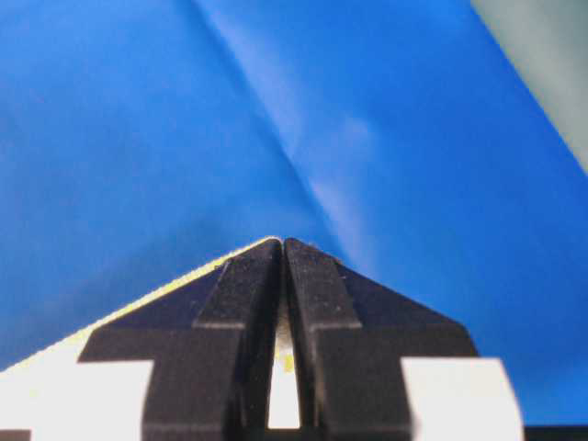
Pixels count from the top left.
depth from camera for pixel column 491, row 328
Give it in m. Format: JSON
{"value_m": 0.272}
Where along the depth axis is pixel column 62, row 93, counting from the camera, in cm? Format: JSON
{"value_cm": 31.3}
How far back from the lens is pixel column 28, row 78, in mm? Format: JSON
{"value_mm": 316}
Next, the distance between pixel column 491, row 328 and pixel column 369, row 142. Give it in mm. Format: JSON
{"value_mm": 107}
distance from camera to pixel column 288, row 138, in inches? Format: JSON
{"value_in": 11.9}
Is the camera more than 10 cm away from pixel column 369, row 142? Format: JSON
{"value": true}
